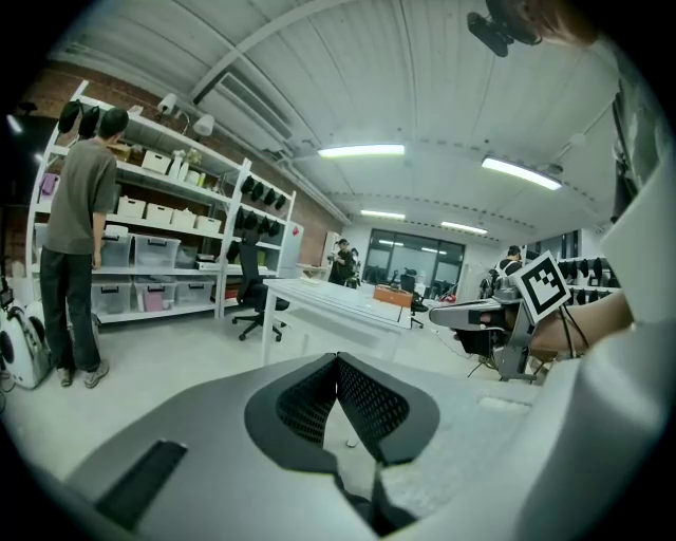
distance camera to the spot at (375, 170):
278 cm
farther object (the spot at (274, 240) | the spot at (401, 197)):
the spot at (401, 197)
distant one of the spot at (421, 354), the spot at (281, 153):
the spot at (281, 153)
